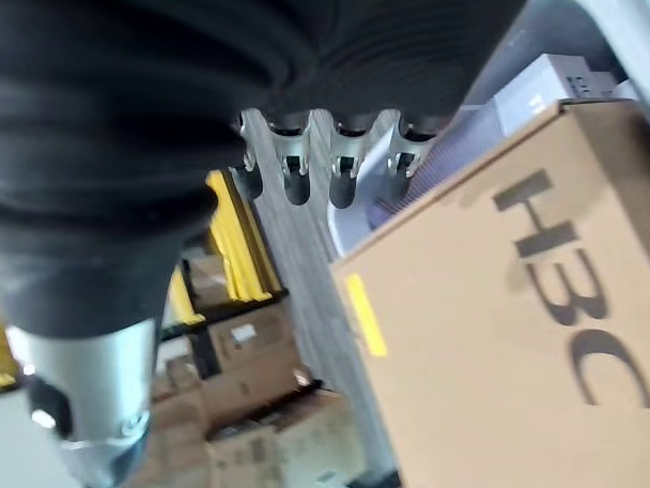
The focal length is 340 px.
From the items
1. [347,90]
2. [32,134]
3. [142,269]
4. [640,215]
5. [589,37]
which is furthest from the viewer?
[589,37]

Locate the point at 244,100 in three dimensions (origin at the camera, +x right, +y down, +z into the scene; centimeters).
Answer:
(-1.5, -2.7, 6.5)

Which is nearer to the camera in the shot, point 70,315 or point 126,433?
point 70,315

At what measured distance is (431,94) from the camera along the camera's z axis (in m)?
0.092

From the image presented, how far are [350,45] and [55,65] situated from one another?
2.06 inches

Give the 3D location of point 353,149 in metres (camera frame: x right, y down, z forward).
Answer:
(0.013, -0.044, 0.165)

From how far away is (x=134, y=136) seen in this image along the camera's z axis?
0.048m

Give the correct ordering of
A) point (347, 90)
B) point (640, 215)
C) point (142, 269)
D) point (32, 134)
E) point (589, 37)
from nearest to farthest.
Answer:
point (32, 134) → point (142, 269) → point (347, 90) → point (640, 215) → point (589, 37)

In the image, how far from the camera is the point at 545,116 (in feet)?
0.599

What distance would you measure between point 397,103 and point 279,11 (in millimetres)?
46

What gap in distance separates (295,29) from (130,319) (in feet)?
0.219

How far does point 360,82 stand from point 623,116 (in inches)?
6.60

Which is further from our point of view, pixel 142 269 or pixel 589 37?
pixel 589 37

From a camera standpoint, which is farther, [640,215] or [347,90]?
[640,215]

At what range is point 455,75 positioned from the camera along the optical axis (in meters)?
0.085

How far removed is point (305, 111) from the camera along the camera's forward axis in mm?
109

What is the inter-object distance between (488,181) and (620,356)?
0.111m

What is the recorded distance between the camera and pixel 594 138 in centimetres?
17.2

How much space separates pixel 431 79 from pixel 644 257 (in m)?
0.148

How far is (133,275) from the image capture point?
6.4cm

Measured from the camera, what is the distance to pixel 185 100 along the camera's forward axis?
2.03 inches

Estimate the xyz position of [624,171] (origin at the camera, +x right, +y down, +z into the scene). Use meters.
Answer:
(0.140, -0.033, 0.171)

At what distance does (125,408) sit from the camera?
8.5 centimetres
